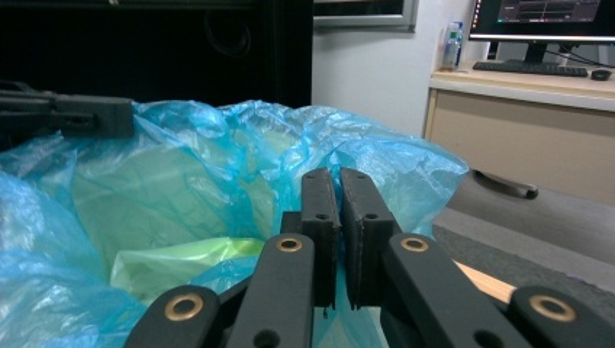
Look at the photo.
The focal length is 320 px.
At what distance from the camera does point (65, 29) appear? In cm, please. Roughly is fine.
Maybe 105 centimetres.
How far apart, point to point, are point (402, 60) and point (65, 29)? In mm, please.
That's roughly 1328 millimetres.
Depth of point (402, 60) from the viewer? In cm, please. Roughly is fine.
148 centimetres.
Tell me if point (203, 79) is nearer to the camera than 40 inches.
no
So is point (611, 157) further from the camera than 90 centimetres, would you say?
yes
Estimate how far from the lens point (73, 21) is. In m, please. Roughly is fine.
1.05 metres from the camera.
